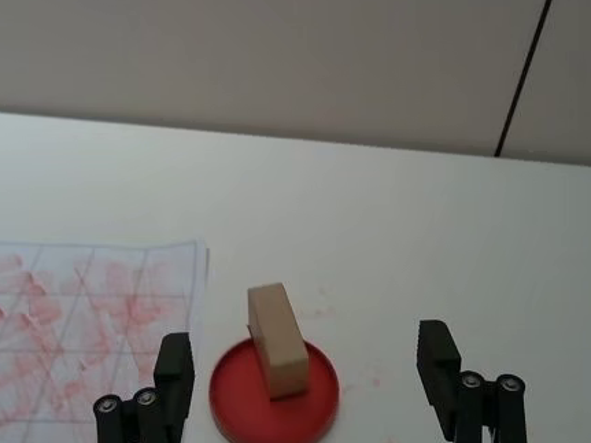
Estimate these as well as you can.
which nearer the stamp located at (276, 343) vs the surface at (416, 15) = The stamp located at (276, 343).
point-to-point distance the stamp located at (276, 343)–the surface at (74, 172) = 9.0 inches.
the surface at (314, 280) range from camera = 13.1 inches.
3D distance between the surface at (416, 15) and the surface at (231, 410) = 11.0 inches.
the surface at (159, 189) minus the surface at (231, 410) depth = 4.9 inches.
the surface at (521, 85) camera depth = 15.7 inches.
depth of the surface at (395, 316) = 12.5 inches.
the surface at (74, 172) camera distance = 15.4 inches.
